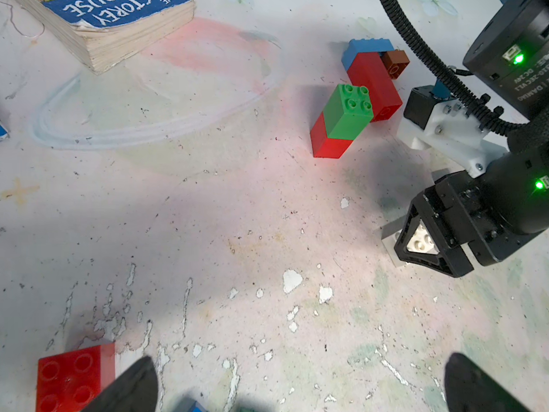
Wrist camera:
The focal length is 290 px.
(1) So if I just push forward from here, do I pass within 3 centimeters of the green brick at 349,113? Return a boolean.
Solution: False
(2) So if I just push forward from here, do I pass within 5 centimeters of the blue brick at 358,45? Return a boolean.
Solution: False
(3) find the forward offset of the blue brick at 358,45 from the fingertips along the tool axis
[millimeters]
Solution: Estimated 352 millimeters.
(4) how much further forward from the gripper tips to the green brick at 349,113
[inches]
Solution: 8.2 inches from the fingertips.
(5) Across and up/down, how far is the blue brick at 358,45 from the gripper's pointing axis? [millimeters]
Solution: In the gripper frame, pointing the fingers straight at the blue brick at 358,45 calls for a shift of 74 millimeters to the right and 75 millimeters up.
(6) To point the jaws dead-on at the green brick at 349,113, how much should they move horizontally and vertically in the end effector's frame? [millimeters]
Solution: Go 45 millimeters to the right and 27 millimeters up.
